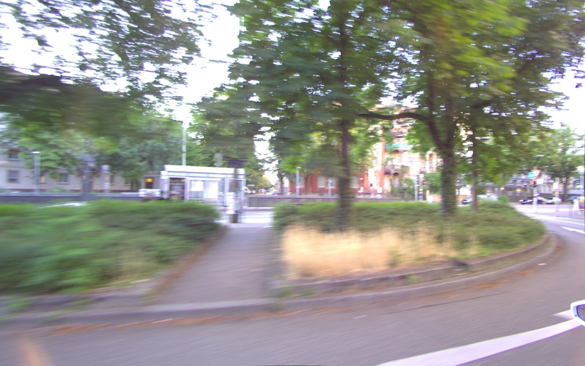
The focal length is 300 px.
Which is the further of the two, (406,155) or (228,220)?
(406,155)

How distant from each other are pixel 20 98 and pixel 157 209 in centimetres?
371

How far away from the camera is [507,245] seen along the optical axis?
7441mm

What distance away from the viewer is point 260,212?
19.7 m

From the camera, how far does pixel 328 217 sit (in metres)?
9.49

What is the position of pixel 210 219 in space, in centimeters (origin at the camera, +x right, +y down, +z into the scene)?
(-248, 96, 881)

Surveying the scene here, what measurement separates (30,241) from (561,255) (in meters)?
11.4

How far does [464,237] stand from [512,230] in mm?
2642

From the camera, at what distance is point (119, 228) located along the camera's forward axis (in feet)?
21.0

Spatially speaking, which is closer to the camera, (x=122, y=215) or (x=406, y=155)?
(x=122, y=215)

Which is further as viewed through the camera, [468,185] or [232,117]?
[468,185]

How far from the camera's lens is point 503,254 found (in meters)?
6.54

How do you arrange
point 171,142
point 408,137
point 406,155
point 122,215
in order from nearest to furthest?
point 122,215 → point 408,137 → point 171,142 → point 406,155

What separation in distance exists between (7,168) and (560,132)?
99122 mm

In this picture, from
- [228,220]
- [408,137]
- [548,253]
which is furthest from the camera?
[408,137]

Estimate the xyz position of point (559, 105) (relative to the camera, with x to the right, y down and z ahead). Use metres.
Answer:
(11.93, -3.46, 13.52)

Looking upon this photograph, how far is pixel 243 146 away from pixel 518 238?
26.6ft

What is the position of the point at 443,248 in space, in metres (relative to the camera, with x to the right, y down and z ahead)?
(3.36, 1.37, 6.80)

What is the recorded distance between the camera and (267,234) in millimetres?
9116

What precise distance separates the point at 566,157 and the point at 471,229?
72.0 meters

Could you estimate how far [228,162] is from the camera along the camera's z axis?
12.7m

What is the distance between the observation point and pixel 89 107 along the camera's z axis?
7313mm

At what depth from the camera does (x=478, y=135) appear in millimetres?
13225
